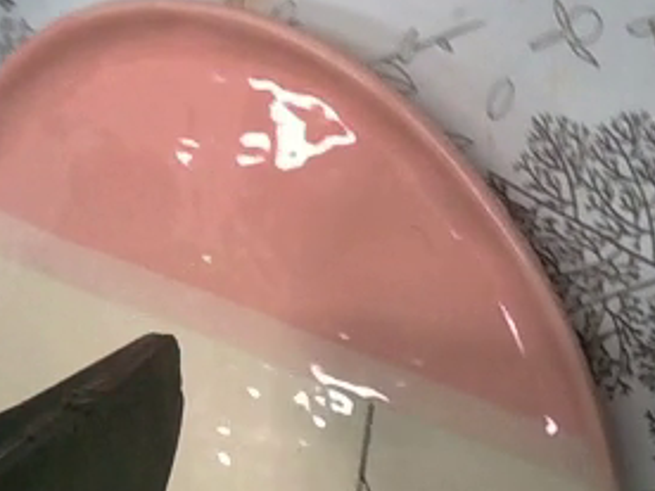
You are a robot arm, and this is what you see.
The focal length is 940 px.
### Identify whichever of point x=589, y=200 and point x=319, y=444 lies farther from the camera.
Point x=319, y=444.

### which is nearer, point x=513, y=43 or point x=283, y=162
Point x=513, y=43.

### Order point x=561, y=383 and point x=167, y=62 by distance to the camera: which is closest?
Point x=561, y=383.

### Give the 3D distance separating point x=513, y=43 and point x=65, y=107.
11.4 cm.

